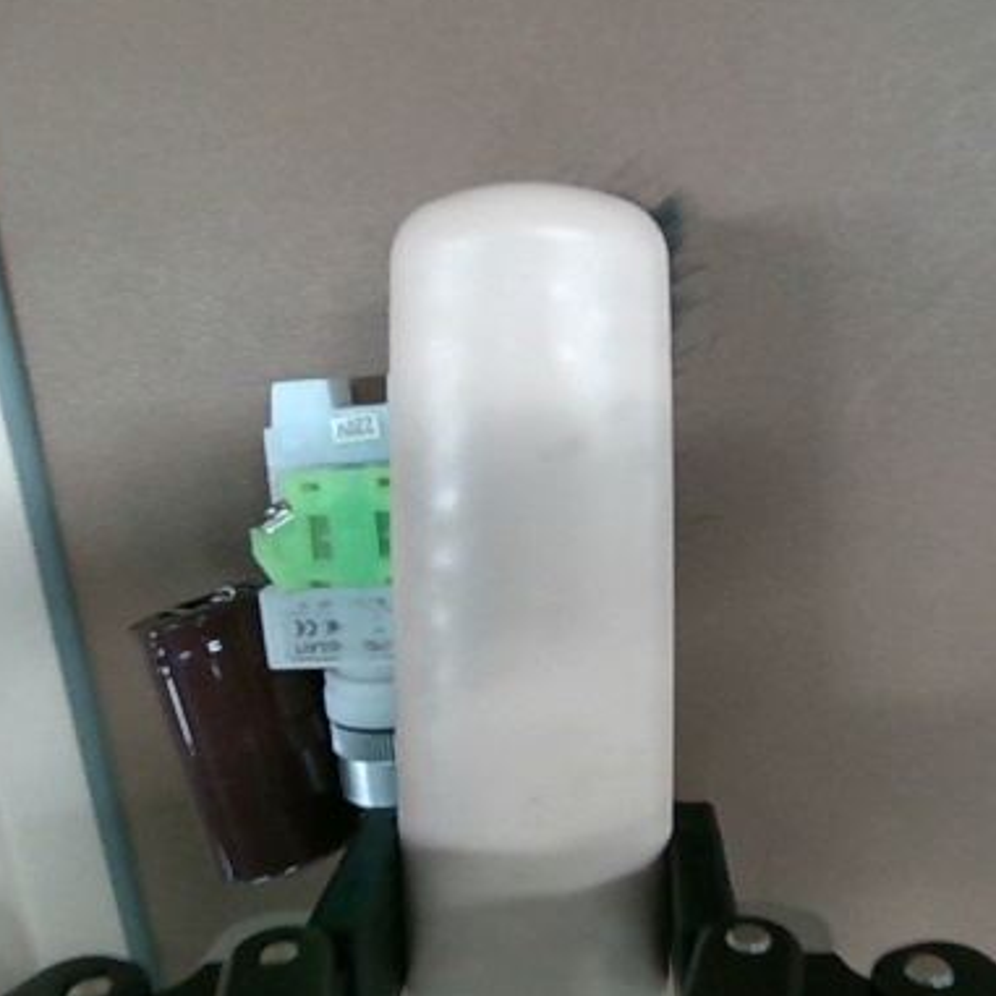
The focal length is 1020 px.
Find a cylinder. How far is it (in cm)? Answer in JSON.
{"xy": [526, 286], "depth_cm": 13.0}
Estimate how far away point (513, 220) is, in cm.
12.9
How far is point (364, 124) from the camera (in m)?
0.185
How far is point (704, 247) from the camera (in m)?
0.179
